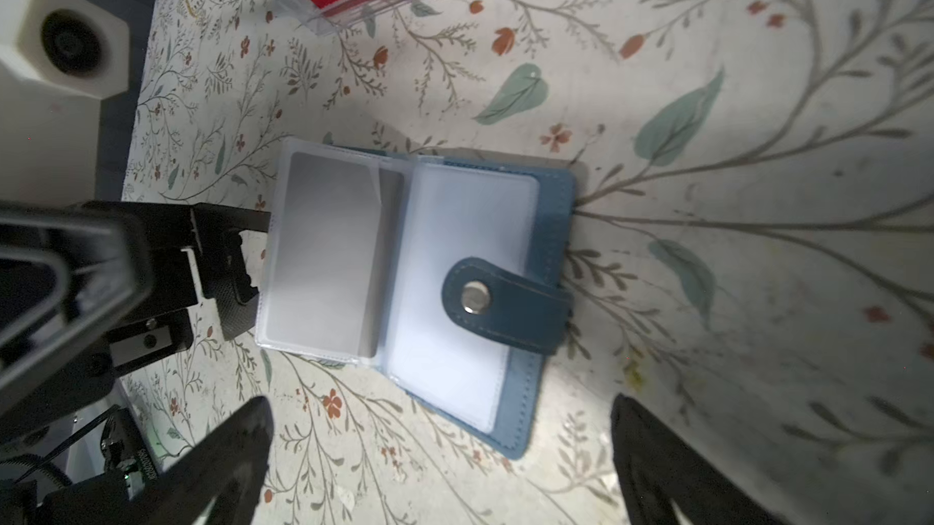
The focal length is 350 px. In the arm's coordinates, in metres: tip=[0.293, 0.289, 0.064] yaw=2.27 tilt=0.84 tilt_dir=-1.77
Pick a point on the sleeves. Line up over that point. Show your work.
Sleeves: at (449, 345)
Going straight down, the gripper lands at: (510, 376)
Gap right in the picture ≈ -0.025 m
Gap up in the picture ≈ 0.009 m
Picture right, in the arm's axes = (cos(yaw), sin(yaw)) = (cos(2.27), sin(2.27)) = (-0.644, 0.765)
Picture up, in the arm's axes = (-sin(yaw), cos(yaw)) = (-0.765, -0.644)
Move = gap right · picture right + gap up · picture up = -0.025 · (-0.644, 0.765) + 0.009 · (-0.765, -0.644) = (0.009, -0.025) m
New position = tip + move = (0.293, 0.289) + (0.009, -0.025) = (0.302, 0.264) m
Length of the move = √(0.009² + (-0.025)²) = 0.027 m
Lined up to begin with (within 0.02 m)? 0.027 ≥ 0.02, so no
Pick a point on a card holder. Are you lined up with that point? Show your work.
Card holder: at (550, 197)
Going straight down, the gripper lands at: (510, 376)
Gap right in the picture ≈ 0.020 m
Gap up in the picture ≈ 0.063 m
Picture right, in the arm's axes = (cos(yaw), sin(yaw)) = (cos(2.27), sin(2.27)) = (-0.644, 0.765)
Picture up, in the arm's axes = (-sin(yaw), cos(yaw)) = (-0.765, -0.644)
Move = gap right · picture right + gap up · picture up = 0.020 · (-0.644, 0.765) + 0.063 · (-0.765, -0.644) = (-0.061, -0.025) m
New position = tip + move = (0.293, 0.289) + (-0.061, -0.025) = (0.232, 0.264) m
Length of the move = √((-0.061)² + (-0.025)²) = 0.066 m
Lined up (within 0.02 m)? 0.066 ≥ 0.02, so no
